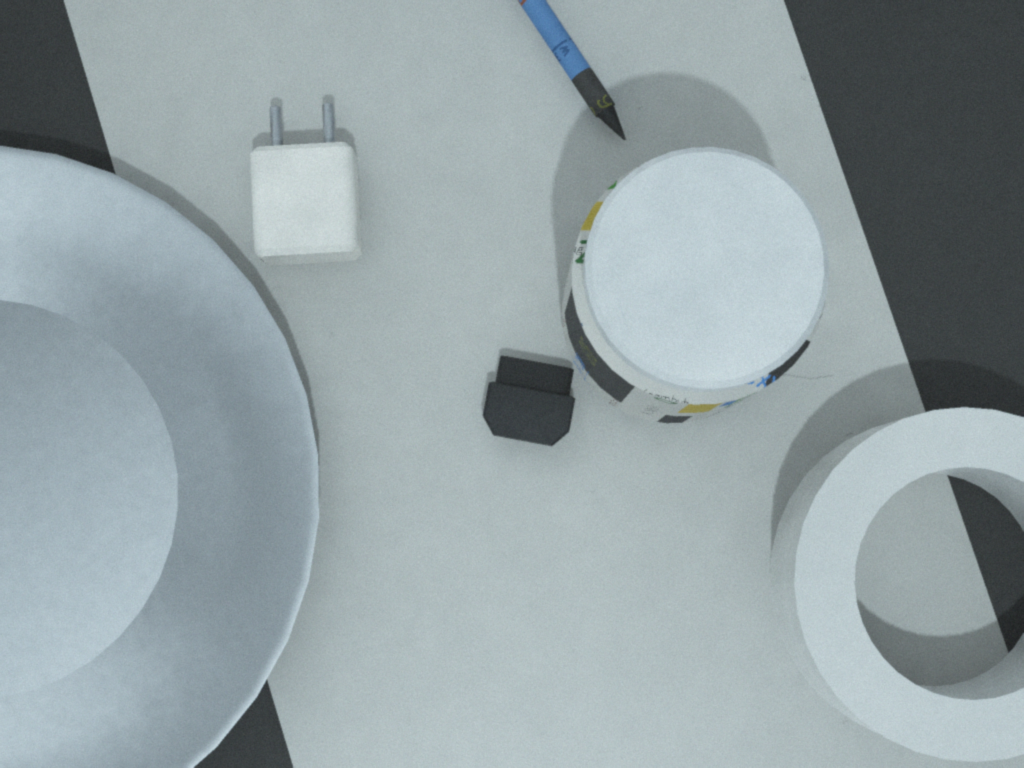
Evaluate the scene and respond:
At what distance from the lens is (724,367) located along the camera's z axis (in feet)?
1.534

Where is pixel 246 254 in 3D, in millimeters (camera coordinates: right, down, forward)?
(-97, -47, 577)

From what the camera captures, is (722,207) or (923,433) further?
(923,433)

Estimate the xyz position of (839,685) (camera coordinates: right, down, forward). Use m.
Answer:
(0.107, 0.098, 0.516)

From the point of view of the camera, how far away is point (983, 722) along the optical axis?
51.5 centimetres

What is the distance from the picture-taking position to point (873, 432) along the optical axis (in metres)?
0.530

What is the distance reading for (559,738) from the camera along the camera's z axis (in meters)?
0.561

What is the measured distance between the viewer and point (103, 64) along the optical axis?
0.584 m

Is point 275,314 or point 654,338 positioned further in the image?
point 275,314

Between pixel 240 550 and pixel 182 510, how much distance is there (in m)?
0.028

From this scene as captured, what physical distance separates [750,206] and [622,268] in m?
0.043

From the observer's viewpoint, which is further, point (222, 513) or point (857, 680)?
point (222, 513)

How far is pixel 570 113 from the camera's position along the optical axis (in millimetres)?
583

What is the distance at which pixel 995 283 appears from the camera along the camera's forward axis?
579 millimetres

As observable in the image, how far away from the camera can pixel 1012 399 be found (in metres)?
0.575

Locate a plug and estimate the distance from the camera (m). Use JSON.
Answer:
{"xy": [530, 401], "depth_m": 0.561}

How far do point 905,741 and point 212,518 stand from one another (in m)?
0.248

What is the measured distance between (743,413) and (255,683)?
197 mm
